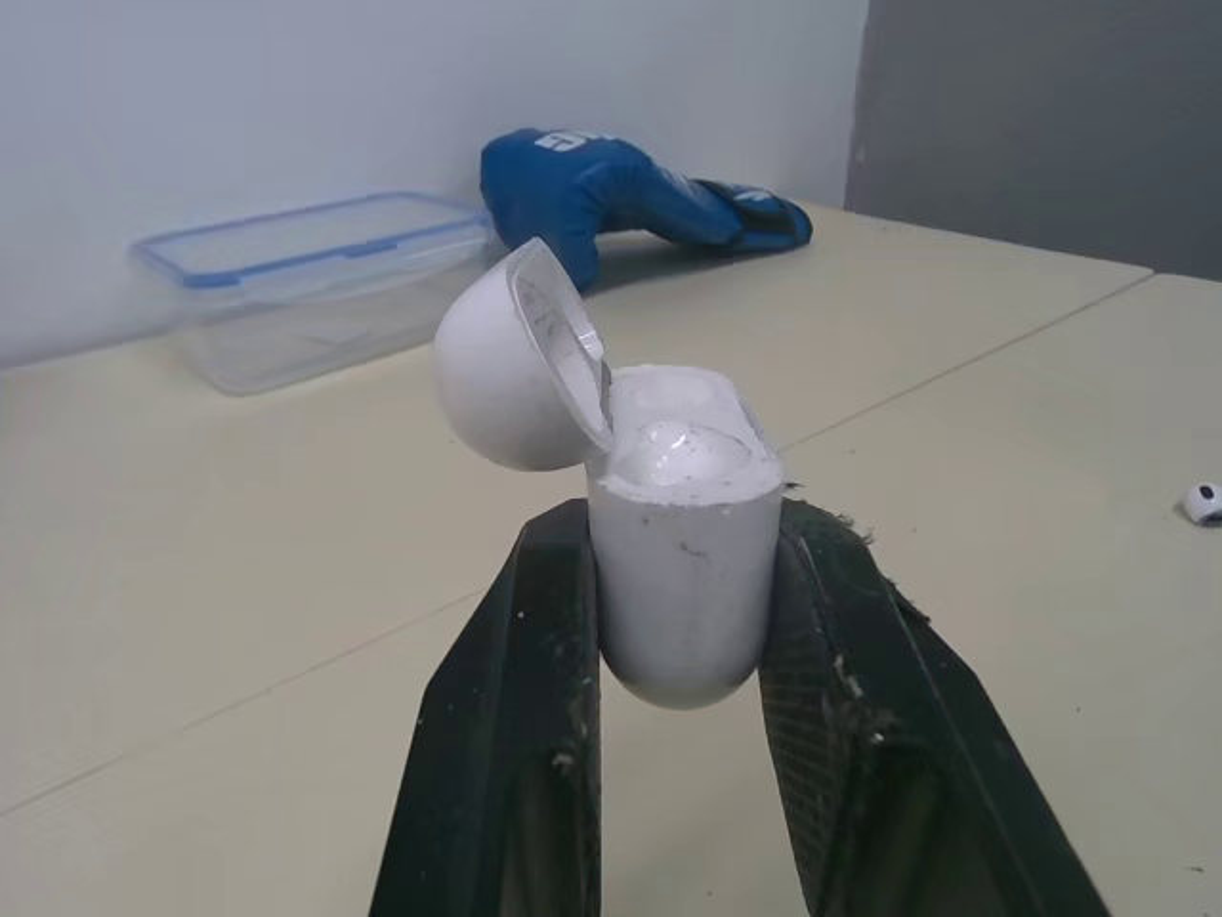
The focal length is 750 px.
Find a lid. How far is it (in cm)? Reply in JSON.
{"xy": [508, 356], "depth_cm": 7.0}
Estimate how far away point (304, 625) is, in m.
0.265
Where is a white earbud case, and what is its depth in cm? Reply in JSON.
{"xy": [680, 516], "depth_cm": 7.2}
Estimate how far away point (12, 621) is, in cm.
27.3
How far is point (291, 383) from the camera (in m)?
0.453
